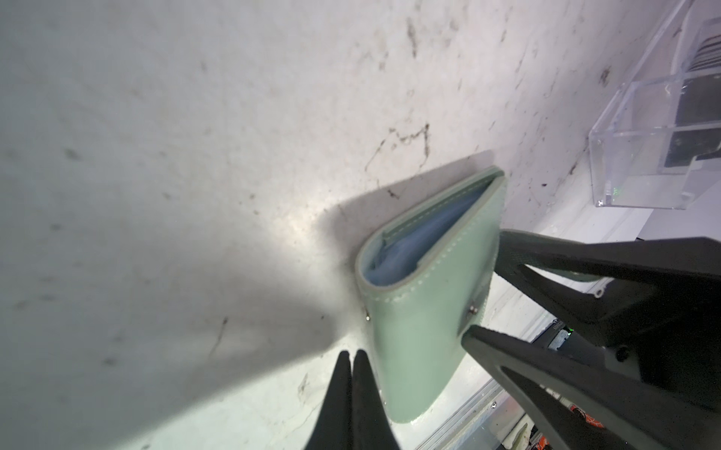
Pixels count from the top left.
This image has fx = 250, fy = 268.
### Which is more close to camera, point x=566, y=99 or point x=340, y=396? Use a full sentence.
In the comparison between point x=566, y=99 and point x=340, y=396, the closer to the camera is point x=340, y=396.

### Depth to point x=533, y=273, please. Use a full sentence.
The scene depth at point x=533, y=273 is 0.129 m.

### Is point x=78, y=17 further away from the camera than point x=222, y=275?
No

### i need the depth for point x=426, y=183
Use a full sentence.
The distance between the lens and point x=426, y=183 is 0.085 m.

### Camera distance of point x=400, y=130? Use a full sentence.
The scene depth at point x=400, y=130 is 0.071 m.

### How long would a straight line from point x=400, y=130 to point x=533, y=273 be? Use a full sentence.
The 3D distance between point x=400, y=130 and point x=533, y=273 comes to 0.109 m.

### Based on this photo, what's the distance between point x=222, y=275 and point x=566, y=99? Use a full sentence.
A string stretched from point x=222, y=275 to point x=566, y=99 would measure 0.147 m.

